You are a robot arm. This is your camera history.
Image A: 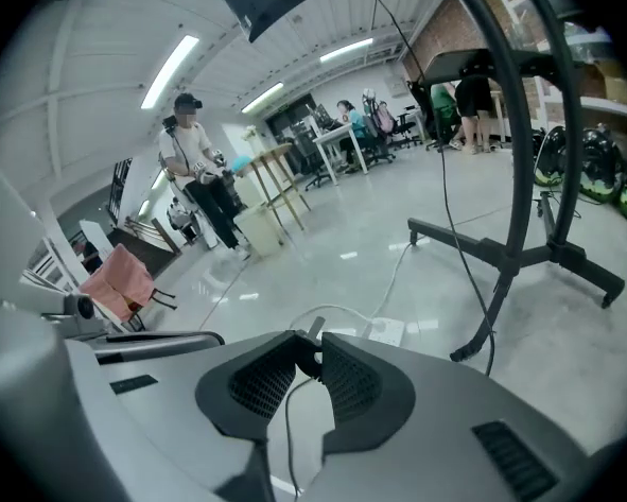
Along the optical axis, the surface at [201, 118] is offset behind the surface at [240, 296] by 1.6 m.
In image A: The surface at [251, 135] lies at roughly 1.2 m from the camera.
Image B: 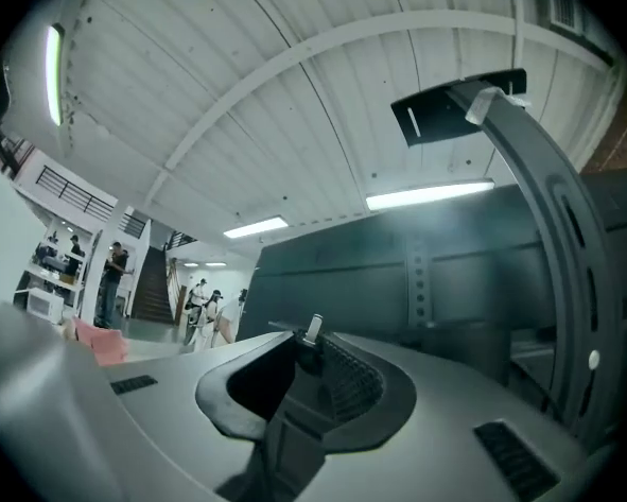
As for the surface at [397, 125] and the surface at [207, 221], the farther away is the surface at [207, 221].
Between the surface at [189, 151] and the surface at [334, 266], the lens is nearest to the surface at [334, 266].
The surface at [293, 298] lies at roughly 0.3 m from the camera.
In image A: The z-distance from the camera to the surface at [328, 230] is 1.2 m.
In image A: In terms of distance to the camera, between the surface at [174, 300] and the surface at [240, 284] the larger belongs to the surface at [174, 300].
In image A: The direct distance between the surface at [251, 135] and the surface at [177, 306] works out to 1.9 m.
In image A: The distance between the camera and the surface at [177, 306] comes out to 1.4 m.
